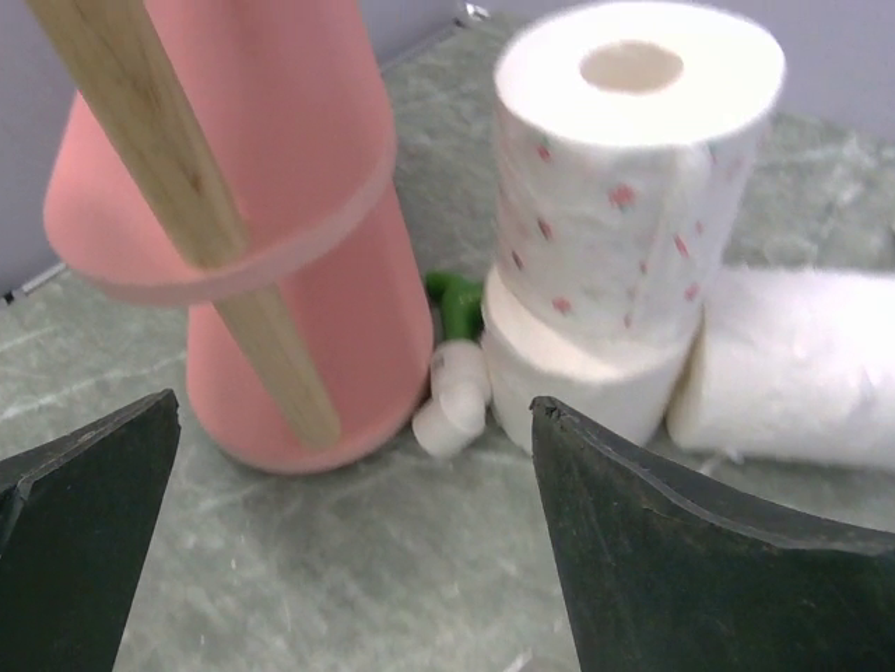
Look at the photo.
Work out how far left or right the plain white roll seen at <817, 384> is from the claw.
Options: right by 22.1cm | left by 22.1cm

right by 22.1cm

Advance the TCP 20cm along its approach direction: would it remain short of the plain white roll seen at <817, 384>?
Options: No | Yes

No

